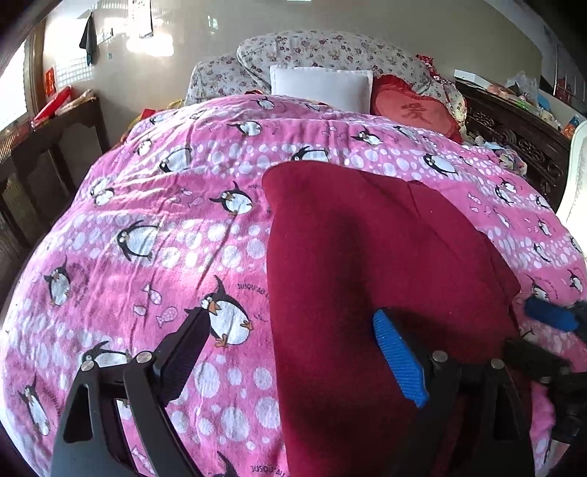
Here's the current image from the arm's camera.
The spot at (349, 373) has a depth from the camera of 9.2 centimeters.
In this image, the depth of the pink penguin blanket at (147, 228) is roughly 20.4 centimeters.
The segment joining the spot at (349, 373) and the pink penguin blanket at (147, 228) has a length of 22.7 centimeters.
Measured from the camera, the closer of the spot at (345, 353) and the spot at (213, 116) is the spot at (345, 353).
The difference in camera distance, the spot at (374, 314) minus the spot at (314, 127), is -19.5 centimeters.
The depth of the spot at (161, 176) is 25.2 centimeters.
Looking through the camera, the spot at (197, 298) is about 16.5 centimeters away.
